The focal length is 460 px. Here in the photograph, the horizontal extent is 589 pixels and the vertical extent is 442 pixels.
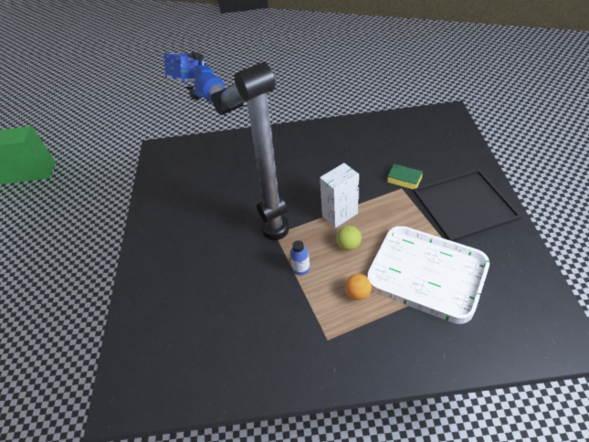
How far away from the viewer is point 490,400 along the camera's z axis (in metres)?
1.763

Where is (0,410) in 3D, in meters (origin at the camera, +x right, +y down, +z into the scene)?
(-1.221, 0.789, 1.925)

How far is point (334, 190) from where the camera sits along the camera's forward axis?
1249 mm

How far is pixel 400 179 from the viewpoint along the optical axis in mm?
1439

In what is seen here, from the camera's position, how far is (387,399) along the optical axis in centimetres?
102.5

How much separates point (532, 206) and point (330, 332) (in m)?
1.742

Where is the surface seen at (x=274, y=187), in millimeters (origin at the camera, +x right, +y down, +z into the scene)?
(-51, -88, 1210)

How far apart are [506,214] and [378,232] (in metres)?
0.384

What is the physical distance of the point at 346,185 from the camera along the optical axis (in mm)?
1272

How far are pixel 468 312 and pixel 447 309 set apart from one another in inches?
1.93

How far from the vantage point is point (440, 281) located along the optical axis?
120.9 centimetres

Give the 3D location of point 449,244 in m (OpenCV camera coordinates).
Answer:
(0.434, 0.065, 1.260)

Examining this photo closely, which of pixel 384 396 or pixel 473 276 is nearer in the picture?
pixel 384 396

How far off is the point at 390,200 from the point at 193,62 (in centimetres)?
72.1

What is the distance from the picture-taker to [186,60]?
4.381ft

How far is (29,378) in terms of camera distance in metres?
2.008

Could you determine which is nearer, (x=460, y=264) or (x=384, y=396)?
(x=384, y=396)

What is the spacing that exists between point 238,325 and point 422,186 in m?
0.710

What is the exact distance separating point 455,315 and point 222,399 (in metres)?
0.593

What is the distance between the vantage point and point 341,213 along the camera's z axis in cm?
134.1
